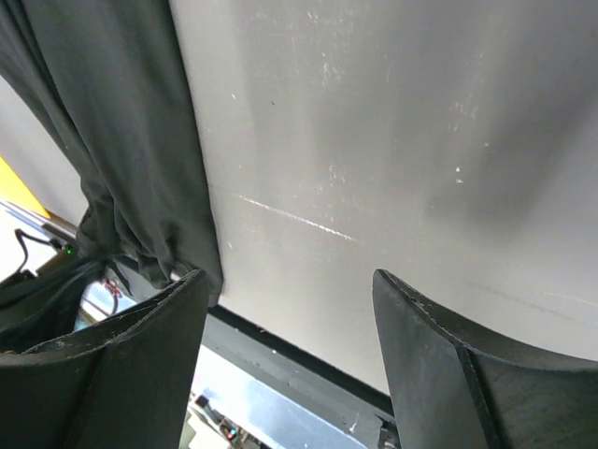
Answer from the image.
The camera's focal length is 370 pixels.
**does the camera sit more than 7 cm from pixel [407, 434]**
Yes

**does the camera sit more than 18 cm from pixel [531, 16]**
No

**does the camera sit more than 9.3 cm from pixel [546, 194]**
Yes

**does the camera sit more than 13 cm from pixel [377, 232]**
Yes

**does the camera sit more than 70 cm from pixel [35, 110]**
No

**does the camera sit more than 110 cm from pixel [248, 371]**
No

